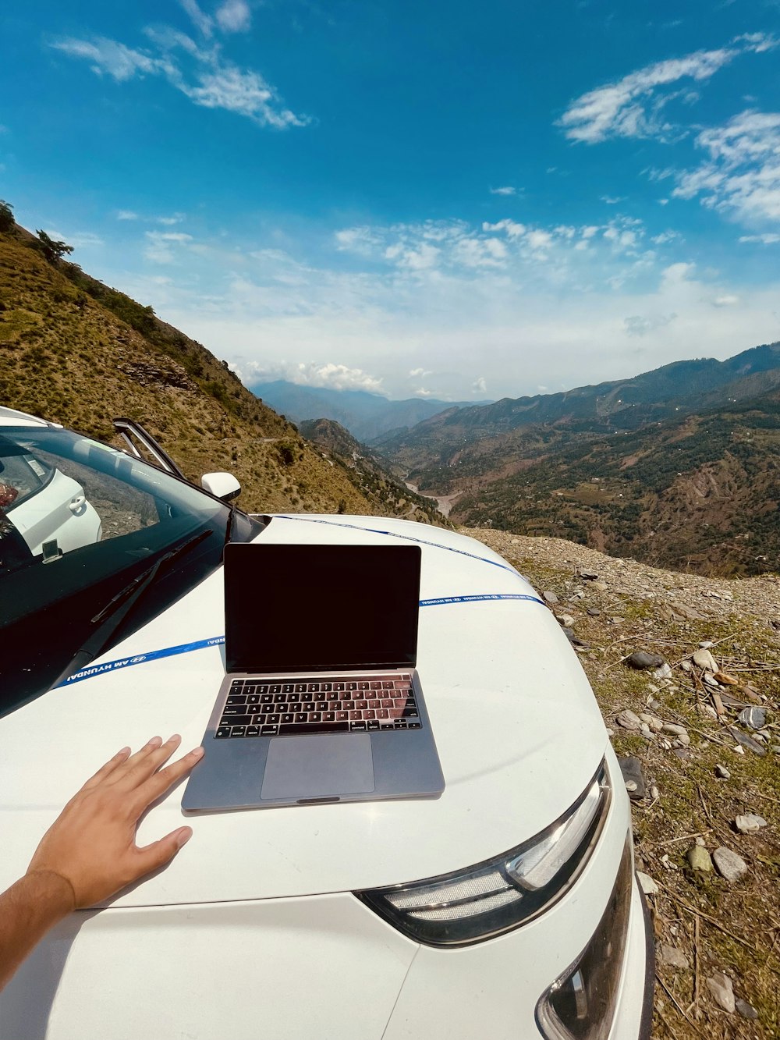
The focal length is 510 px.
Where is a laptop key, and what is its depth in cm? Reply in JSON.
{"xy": [313, 728], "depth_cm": 67.2}
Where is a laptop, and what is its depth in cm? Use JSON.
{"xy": [317, 680], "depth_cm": 75.3}
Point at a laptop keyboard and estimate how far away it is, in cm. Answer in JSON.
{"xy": [318, 705], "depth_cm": 70.8}
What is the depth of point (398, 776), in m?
0.597
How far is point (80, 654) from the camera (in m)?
0.702
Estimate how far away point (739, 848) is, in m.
1.011
